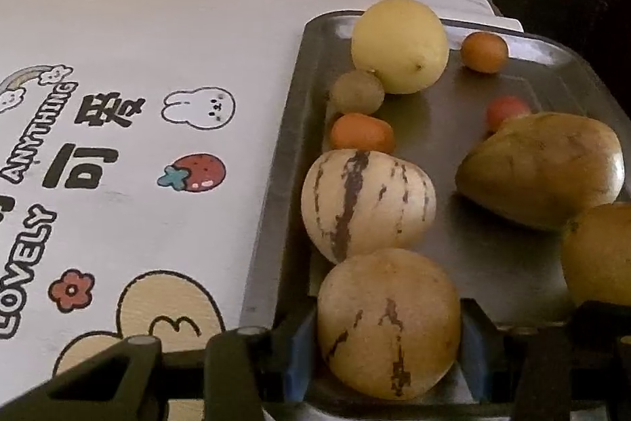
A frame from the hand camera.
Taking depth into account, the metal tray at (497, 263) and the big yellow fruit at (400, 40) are thirteen centimetres apart.
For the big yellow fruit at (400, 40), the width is six centimetres.
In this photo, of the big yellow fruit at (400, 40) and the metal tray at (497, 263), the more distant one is the big yellow fruit.
